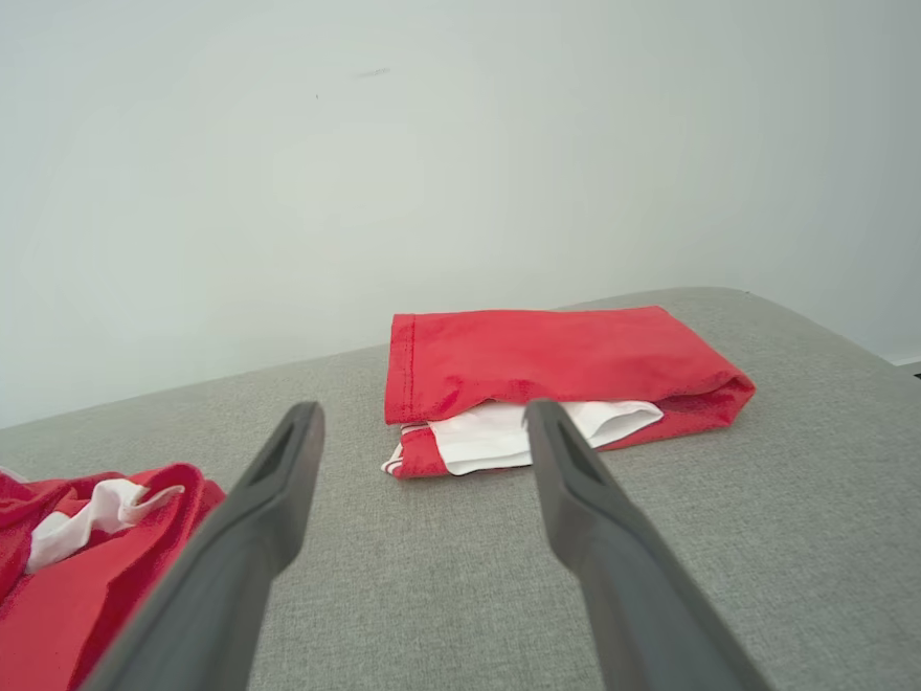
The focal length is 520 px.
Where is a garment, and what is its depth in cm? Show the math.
Pixel: (623, 354)
Edge pixels: (385, 396), (750, 381)
Span in pixels = √((750 − 385)² + (396 − 381)²) = 365 px
Physical span ≈ 19.9 cm
Distance = focal length × physical span / span in pixels = 520 × 19.9 / 365 = 28.4 cm
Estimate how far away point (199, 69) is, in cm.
47.9
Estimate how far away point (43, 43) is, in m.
0.448
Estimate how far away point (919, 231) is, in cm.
56.8
